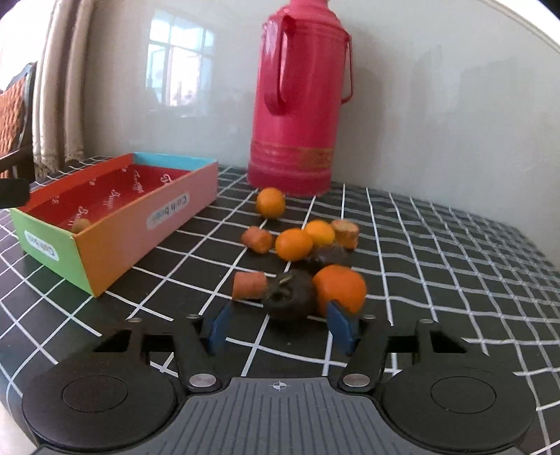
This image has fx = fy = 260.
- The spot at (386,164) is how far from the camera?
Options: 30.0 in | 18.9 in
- 18.9 in
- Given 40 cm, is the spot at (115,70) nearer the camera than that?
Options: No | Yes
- No
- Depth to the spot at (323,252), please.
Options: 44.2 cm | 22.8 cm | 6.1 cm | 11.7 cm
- 22.8 cm
